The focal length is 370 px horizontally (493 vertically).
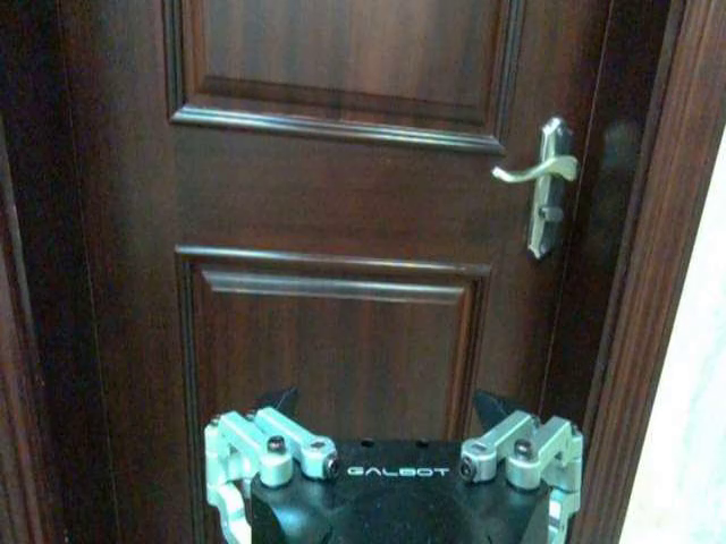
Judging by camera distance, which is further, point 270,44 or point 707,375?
point 707,375

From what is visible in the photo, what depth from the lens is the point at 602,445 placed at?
488 millimetres

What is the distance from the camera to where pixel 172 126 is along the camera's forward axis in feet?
1.55

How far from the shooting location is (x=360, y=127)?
49.2 centimetres

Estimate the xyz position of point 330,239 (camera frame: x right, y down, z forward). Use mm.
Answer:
(-52, -39, 521)

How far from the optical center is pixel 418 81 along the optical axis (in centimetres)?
48.5

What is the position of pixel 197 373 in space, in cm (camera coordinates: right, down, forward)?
(-25.3, 10.9, 55.0)

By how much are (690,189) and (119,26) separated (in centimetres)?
68.5

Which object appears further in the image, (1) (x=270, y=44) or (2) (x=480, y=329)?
(2) (x=480, y=329)

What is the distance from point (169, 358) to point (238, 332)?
10.6 cm

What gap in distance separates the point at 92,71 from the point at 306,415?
446 mm

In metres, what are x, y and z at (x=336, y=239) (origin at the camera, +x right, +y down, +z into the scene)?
(-0.044, -0.039, 0.522)

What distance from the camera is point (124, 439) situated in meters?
0.56

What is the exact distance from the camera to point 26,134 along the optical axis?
1.309 feet

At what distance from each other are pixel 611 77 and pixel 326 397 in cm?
51.6

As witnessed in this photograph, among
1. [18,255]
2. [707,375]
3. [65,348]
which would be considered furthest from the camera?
[707,375]

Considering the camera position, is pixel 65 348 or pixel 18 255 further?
pixel 65 348

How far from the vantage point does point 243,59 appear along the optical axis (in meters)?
0.46

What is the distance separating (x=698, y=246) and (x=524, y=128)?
0.783 feet

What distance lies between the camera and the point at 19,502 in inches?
17.53

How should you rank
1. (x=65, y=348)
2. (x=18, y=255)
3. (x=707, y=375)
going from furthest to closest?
(x=707, y=375), (x=65, y=348), (x=18, y=255)

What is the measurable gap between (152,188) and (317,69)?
0.811 ft

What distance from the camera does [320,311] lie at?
544 mm
